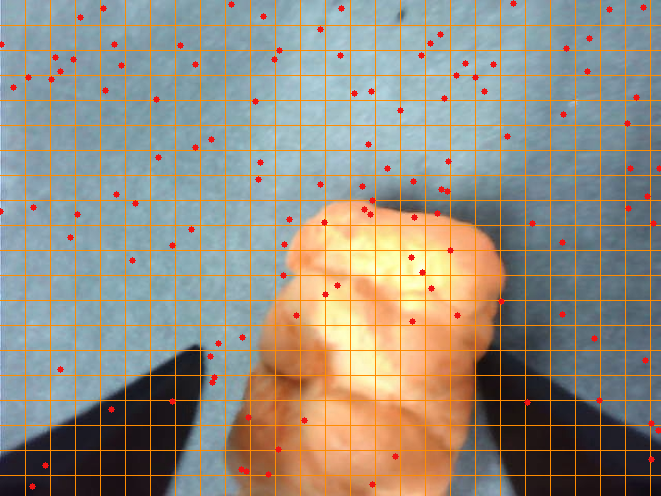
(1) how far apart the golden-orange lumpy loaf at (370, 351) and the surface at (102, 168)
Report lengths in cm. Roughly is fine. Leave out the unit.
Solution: 13
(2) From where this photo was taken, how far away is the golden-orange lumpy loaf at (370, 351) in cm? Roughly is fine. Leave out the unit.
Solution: 10
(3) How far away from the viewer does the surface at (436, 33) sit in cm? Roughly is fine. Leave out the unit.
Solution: 16
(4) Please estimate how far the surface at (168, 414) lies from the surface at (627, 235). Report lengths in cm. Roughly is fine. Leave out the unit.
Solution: 13
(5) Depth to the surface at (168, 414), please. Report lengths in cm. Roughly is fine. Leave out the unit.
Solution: 10
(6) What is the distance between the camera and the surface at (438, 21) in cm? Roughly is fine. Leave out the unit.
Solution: 16
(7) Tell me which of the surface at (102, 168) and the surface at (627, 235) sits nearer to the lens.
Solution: surface at (627, 235)
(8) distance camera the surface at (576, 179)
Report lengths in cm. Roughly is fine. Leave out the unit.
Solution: 14
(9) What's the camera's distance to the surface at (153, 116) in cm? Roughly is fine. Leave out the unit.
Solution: 17
